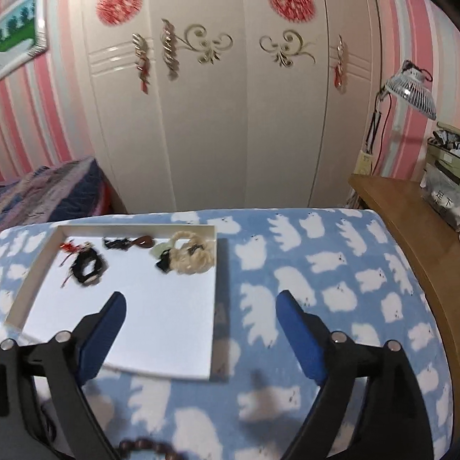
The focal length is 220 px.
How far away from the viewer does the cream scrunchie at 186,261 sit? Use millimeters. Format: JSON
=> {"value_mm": 329}
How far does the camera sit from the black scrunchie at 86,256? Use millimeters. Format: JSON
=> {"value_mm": 350}
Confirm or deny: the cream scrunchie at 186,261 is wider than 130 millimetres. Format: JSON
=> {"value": false}
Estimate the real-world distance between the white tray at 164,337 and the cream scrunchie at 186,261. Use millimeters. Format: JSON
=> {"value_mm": 120}
